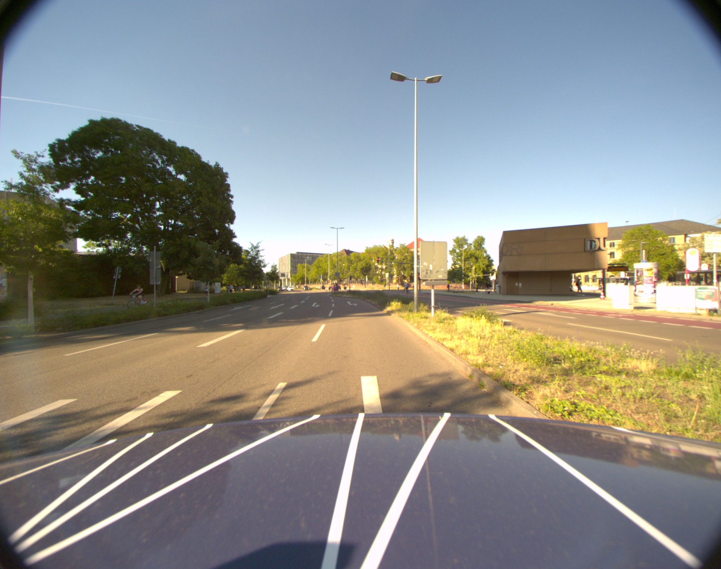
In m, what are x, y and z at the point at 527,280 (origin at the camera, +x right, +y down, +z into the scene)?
(20.45, -0.84, 31.29)

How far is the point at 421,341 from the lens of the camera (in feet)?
22.6

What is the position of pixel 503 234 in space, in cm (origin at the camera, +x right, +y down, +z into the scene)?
(1714, -636, 3068)

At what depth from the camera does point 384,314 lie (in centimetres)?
1399

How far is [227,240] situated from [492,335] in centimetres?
3117

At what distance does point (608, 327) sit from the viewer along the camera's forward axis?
944 cm

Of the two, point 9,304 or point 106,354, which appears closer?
point 106,354

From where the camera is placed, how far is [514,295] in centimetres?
3069

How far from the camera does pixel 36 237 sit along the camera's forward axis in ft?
26.8

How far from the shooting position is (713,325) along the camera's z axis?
30.9 feet

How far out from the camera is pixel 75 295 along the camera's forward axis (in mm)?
27177

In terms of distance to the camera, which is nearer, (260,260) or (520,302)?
(520,302)

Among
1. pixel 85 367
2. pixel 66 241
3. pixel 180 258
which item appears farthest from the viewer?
pixel 180 258

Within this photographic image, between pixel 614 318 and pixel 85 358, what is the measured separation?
62.4ft

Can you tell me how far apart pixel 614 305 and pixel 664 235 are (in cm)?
10075

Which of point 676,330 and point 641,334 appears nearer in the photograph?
point 641,334

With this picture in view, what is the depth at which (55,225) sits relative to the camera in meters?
8.64

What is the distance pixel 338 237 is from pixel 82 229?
38.2m

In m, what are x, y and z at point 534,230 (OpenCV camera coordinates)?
(19.05, -6.26, 27.97)

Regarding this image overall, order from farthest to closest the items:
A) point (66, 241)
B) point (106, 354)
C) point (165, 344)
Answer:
point (66, 241)
point (165, 344)
point (106, 354)

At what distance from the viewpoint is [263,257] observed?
32.0 metres

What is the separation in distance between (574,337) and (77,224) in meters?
18.1

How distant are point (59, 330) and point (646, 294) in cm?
3163
